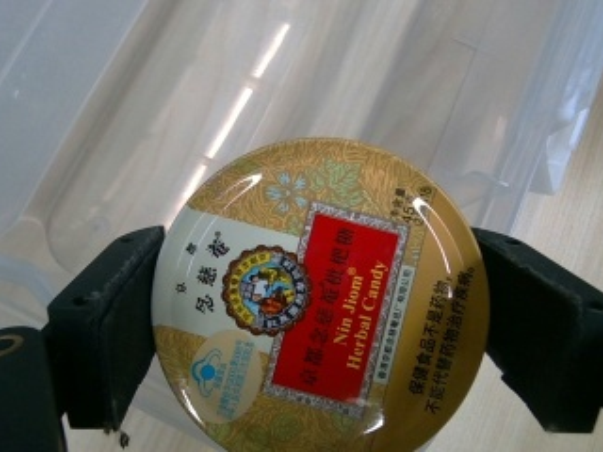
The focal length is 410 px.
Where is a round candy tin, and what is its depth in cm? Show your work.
Pixel: (319, 307)
Edges: (153, 295), (487, 295)
Span in pixels = 487 − 153 = 334 px
Actual span ≈ 6.7 cm
Distance from the camera = focal length × actual span / span in pixels = 410 × 6.7 / 334 = 8.2 cm
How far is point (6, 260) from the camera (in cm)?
21.6
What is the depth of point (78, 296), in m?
0.068
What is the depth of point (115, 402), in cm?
7.0
